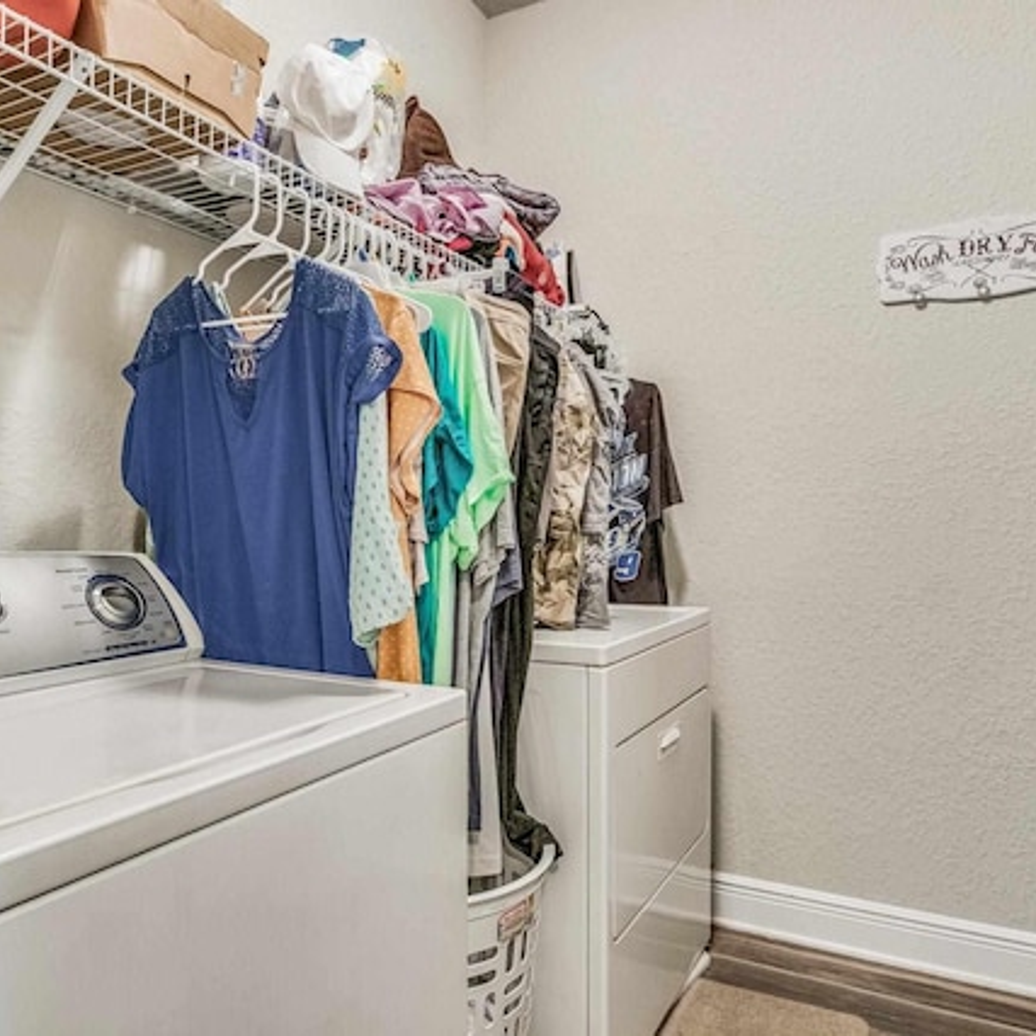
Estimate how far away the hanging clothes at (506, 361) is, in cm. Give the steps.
Endpoints: (470, 292), (511, 451)
True size ≈ 27.1 cm
Size in pixels = √((511 − 470)² + (451 − 292)²) = 164 px
Focal length ≈ 850 px
Distance from the camera = focal length × true size / size in pixels = 850 × 27.1 / 164 = 140.5 cm
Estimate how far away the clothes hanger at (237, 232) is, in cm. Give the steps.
Endpoints: (258, 169), (198, 277)
True size ≈ 18.7 cm
Size in pixels = √((258 − 198)² + (277 − 169)²) = 124 px
Distance from the camera = focal length × true size / size in pixels = 850 × 18.7 / 124 = 128.2 cm
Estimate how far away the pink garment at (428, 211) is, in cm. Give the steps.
Endpoints: (367, 189), (501, 227)
True size ≈ 29.9 cm
Size in pixels = √((501 − 367)² + (227 − 189)²) = 139 px
Distance from the camera = focal length × true size / size in pixels = 850 × 29.9 / 139 = 182.8 cm
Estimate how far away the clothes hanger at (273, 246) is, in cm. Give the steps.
Endpoints: (295, 190), (244, 314)
True size ≈ 22.7 cm
Size in pixels = √((295 − 244)² + (314 − 190)²) = 134 px
Distance from the camera = focal length × true size / size in pixels = 850 × 22.7 / 134 = 144.0 cm
